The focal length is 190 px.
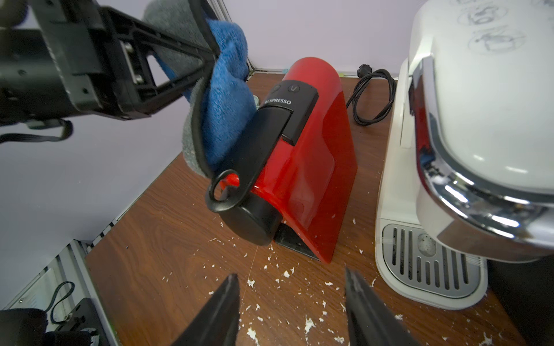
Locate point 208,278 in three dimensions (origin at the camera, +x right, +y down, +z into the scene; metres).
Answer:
(-0.136, 0.174, 0.347)

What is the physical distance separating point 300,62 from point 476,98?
0.610ft

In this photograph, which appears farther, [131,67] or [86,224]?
[86,224]

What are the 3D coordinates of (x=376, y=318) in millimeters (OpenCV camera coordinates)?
(30, 44, 64)

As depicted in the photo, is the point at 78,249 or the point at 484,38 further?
the point at 78,249

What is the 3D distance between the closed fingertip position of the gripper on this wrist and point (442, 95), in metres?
0.12

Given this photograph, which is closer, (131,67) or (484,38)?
(484,38)

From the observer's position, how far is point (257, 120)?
0.19m

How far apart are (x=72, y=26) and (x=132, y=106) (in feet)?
0.16

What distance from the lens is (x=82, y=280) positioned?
0.43 meters

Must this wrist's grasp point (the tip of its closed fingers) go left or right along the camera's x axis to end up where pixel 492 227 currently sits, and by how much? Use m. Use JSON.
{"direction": "right", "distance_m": 0.087}

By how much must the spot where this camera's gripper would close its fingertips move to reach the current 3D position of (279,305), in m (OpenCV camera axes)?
(-0.009, 0.130, 0.191)

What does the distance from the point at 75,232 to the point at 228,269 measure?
19.34 inches

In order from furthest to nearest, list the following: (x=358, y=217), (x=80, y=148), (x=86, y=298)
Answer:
(x=80, y=148) > (x=86, y=298) > (x=358, y=217)

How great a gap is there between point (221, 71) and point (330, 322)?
30.4 cm

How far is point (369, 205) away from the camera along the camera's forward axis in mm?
324

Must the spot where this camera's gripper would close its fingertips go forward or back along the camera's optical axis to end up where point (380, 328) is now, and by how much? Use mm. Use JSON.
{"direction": "back", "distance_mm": 35}

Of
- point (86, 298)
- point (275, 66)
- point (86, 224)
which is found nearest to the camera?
point (86, 298)

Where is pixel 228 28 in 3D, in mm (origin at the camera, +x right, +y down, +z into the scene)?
(-52, -126, 180)

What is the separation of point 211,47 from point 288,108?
0.278ft

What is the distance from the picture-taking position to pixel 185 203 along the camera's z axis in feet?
1.56

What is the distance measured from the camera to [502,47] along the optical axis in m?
0.10

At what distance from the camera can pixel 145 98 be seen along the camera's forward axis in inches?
6.22

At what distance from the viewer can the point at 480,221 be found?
0.275 feet

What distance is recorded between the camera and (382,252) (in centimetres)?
25.8

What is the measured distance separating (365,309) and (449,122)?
0.09 m

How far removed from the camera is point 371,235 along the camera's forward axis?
297 mm
